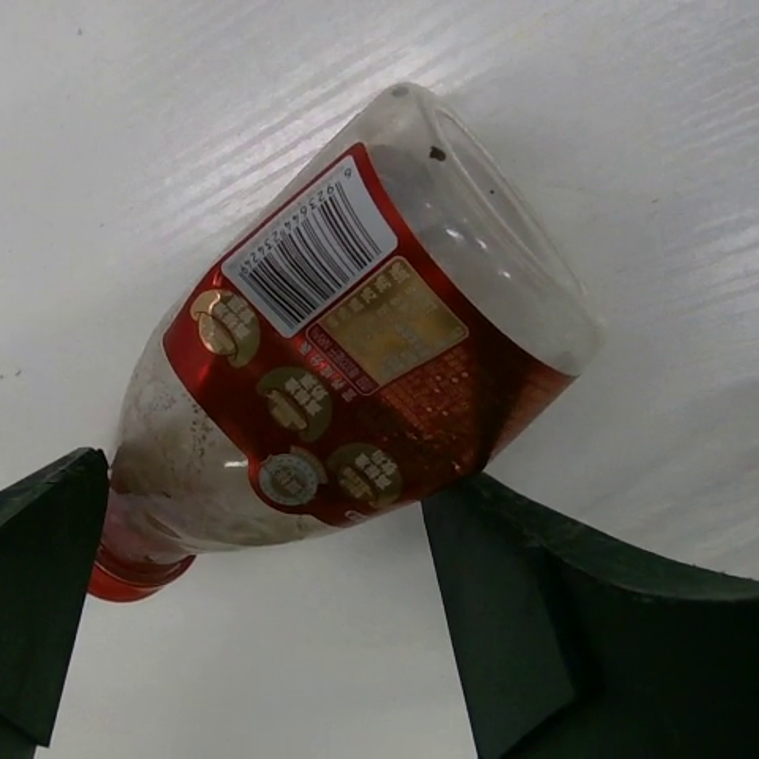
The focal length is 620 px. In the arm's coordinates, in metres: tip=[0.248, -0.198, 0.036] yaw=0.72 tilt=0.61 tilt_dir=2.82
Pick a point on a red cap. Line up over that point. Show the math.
Red cap: pixel (117, 581)
Where the gripper would land: (264, 455)
Offset right in the image ≈ -0.034 m
Offset up in the image ≈ -0.033 m
Image right, in the arm's axes = (cos(yaw), sin(yaw)) = (cos(0.72), sin(0.72)) = (0.752, 0.659)
Image up, in the arm's axes = (-sin(yaw), cos(yaw)) = (-0.659, 0.752)
Move = offset right · image right + offset up · image up = -0.034 · (0.752, 0.659) + (-0.033) · (-0.659, 0.752) = (-0.004, -0.047) m
Goal = tip + move = (0.248, -0.198) + (-0.004, -0.047) = (0.244, -0.245) m
Distance to move = √((-0.004)² + (-0.047)²) = 0.047 m
Lined up already (within 0.02 m)? 0.047 ≥ 0.02, so no
